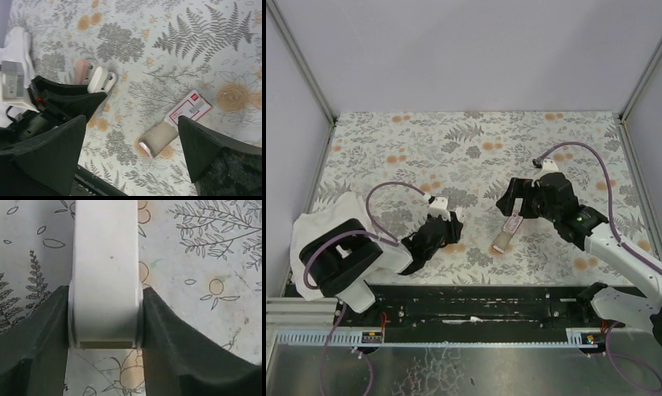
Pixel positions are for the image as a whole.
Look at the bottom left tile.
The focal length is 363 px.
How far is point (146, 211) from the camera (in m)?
0.181
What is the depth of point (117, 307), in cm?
12.1
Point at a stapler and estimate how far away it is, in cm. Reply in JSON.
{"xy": [107, 228], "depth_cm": 12.5}
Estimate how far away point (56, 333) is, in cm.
11.1
